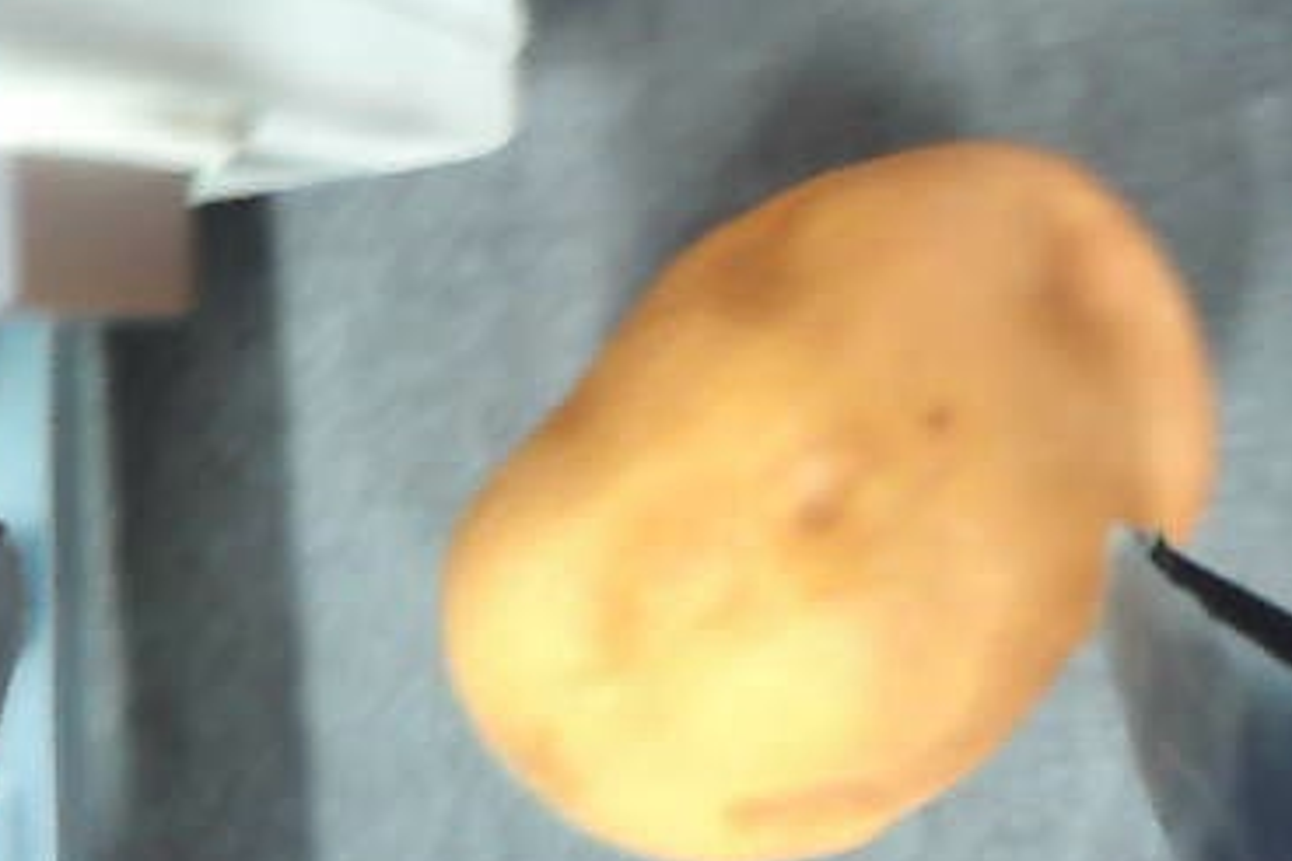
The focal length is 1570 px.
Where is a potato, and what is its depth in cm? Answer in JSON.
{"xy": [828, 495], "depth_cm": 15.6}
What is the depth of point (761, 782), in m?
0.163
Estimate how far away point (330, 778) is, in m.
0.237
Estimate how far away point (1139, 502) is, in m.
0.160
